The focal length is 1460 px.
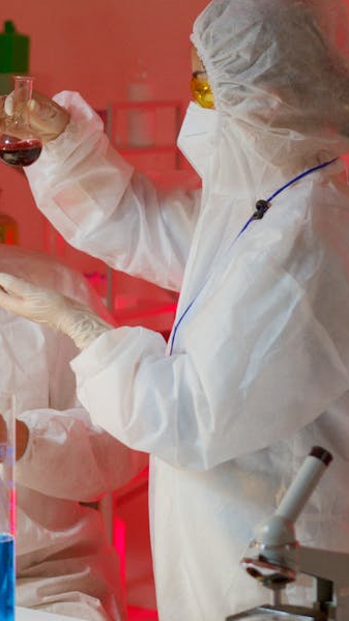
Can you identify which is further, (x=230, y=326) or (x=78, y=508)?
(x=78, y=508)

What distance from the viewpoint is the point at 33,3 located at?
15.2 ft

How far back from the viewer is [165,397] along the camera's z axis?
2151mm

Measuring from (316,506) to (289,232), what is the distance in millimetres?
426

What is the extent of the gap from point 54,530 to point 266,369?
0.87 metres

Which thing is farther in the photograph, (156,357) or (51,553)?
(51,553)

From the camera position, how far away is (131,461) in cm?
290

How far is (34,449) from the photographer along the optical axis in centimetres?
264

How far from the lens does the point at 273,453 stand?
2.29 metres

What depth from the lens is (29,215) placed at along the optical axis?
4.74 m

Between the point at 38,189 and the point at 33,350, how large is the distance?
1.11ft

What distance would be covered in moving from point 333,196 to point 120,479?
2.81 ft

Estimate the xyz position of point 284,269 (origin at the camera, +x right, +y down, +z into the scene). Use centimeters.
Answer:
(16, -6, 216)

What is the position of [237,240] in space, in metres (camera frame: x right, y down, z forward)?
(0.10, -0.11, 2.36)

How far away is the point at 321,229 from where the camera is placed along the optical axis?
2.22 m

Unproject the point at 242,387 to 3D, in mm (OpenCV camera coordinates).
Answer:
(98, 109, 2118)

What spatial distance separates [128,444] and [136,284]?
2.10 m

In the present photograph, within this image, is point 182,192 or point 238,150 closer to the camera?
point 238,150

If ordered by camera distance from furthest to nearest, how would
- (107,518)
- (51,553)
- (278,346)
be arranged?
(107,518)
(51,553)
(278,346)

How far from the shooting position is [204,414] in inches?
84.5

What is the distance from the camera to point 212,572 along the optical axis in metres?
2.35

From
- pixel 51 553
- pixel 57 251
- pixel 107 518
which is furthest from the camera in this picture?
pixel 57 251

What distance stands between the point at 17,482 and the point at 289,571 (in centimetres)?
120
